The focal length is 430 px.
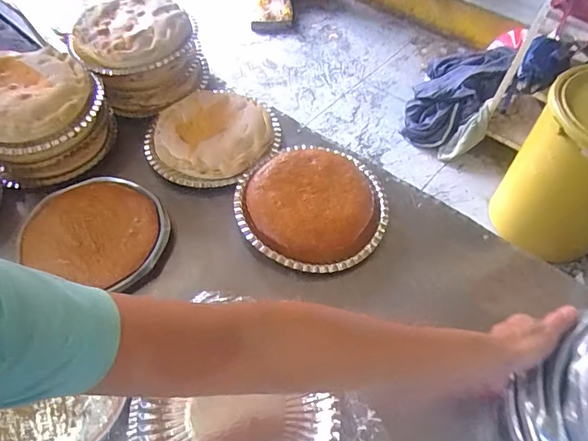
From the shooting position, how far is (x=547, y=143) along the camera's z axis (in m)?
1.377

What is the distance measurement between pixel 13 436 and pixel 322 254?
421 millimetres

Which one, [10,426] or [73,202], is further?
[73,202]

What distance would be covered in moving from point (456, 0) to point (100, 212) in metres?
2.308

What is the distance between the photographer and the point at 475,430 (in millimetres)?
492

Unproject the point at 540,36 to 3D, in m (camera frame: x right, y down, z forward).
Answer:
(0.830, -0.621, 1.556)

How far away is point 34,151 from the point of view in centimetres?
60.3

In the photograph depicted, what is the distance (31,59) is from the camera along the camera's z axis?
0.671 meters

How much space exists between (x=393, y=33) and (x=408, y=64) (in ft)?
1.004

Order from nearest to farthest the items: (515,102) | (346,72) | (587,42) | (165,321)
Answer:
(165,321)
(587,42)
(515,102)
(346,72)

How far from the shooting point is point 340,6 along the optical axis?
8.722 ft

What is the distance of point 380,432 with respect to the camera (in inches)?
18.14

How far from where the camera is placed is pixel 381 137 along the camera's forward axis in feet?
6.473

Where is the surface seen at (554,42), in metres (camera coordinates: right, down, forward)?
(0.876, -0.597, 1.553)

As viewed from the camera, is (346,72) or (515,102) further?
(346,72)

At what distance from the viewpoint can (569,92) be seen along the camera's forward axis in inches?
54.37

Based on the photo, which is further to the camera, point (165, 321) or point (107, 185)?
point (107, 185)

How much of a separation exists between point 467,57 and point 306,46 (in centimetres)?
83.2

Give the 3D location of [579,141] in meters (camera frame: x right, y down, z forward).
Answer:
(0.780, -0.215, 1.256)

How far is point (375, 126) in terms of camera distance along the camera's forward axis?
6.621 feet

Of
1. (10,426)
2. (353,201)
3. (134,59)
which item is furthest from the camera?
(134,59)

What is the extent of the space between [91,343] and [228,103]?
0.570 m

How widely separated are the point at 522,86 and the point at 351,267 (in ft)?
4.664
